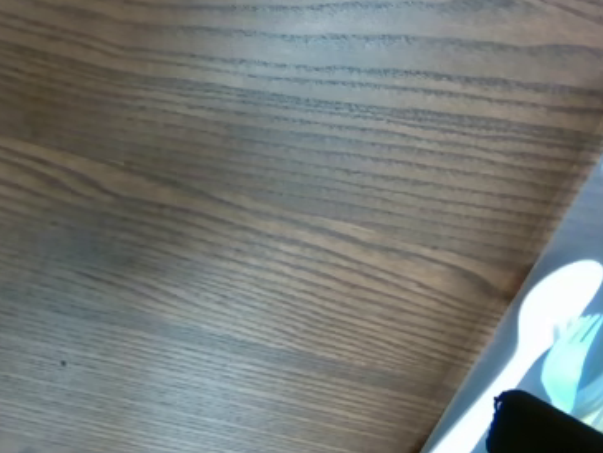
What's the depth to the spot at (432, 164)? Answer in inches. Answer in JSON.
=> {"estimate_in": 10.4}
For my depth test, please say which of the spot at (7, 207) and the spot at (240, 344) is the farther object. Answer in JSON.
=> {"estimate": "spot at (240, 344)"}
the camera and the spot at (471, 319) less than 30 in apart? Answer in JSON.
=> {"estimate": true}
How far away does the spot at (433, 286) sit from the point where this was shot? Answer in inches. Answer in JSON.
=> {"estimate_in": 11.2}
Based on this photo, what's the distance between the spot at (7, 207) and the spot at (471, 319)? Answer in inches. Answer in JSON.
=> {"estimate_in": 9.4}
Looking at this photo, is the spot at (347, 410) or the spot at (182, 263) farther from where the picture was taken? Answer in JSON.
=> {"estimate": "spot at (347, 410)"}
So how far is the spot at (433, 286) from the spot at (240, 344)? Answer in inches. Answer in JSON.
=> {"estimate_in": 4.1}
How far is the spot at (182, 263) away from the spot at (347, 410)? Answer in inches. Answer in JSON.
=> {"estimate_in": 4.9}
